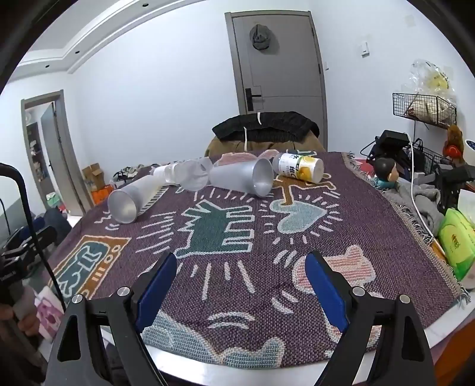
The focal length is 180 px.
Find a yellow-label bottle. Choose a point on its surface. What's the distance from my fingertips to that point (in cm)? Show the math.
Where the fingertips would meet: at (241, 254), depth ≈ 12.9 cm
Yellow-label bottle: at (298, 167), depth ≈ 42.5 cm
Forward = object depth - fingertip depth = 42.5 - 12.9 = 29.6 cm
Right of the fingertips ≈ 14.0 cm
Down from the fingertips ≈ -12.7 cm
Total distance = sqrt(forward^2 + right^2 + down^2) = sqrt(29.6^2 + 14.0^2 + (-12.7)^2) = 35.1 cm
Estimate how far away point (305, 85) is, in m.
1.443
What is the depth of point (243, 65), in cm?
140.0
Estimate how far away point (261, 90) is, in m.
1.522
